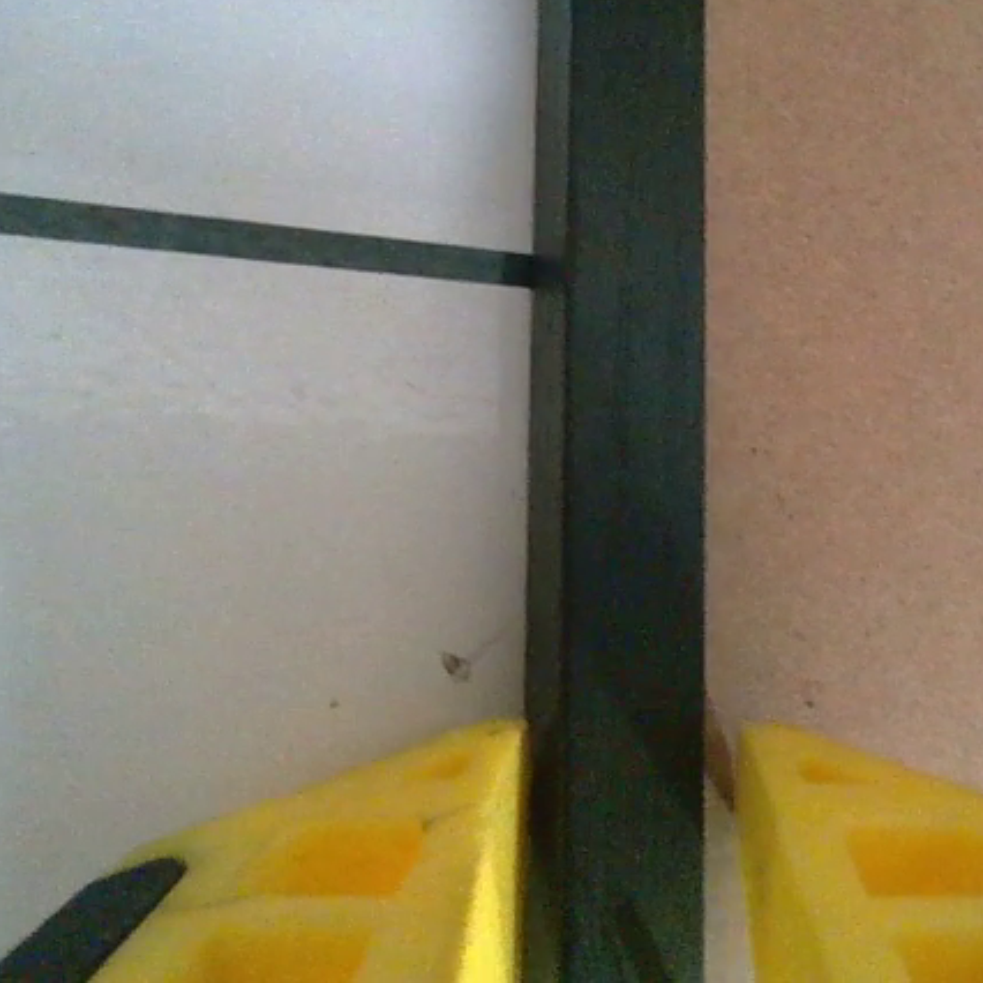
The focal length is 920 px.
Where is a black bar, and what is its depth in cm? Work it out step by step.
Position in the image: (617, 215)
Edge pixels: (531, 429), (702, 429)
Size in the image = 702 − 531 = 171 px
Real size ≈ 1.8 cm
Depth = focal length × real size ÷ size in the image = 920 × 1.8 ÷ 171 = 9.7 cm
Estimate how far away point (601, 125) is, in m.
0.09
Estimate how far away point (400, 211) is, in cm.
9.9
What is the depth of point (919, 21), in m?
0.12
